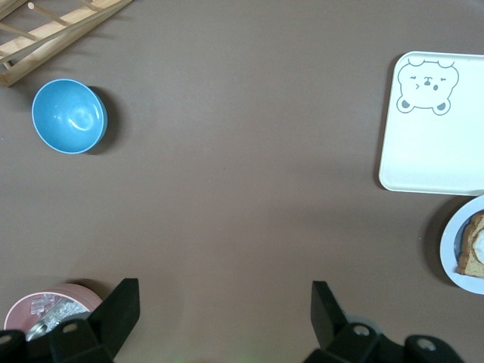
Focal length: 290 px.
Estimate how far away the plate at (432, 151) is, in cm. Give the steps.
Real span ≈ 26.8 cm
Opposite edges: (431, 192), (439, 53)
Span in pixels = √((439 - 431)² + (192 - 53)²) = 139 px
Distance = focal length · real span / span in pixels = 290 · 26.8 / 139 = 55.9 cm
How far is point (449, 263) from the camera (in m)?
0.596
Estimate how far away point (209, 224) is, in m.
0.621
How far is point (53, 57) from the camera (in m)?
0.567
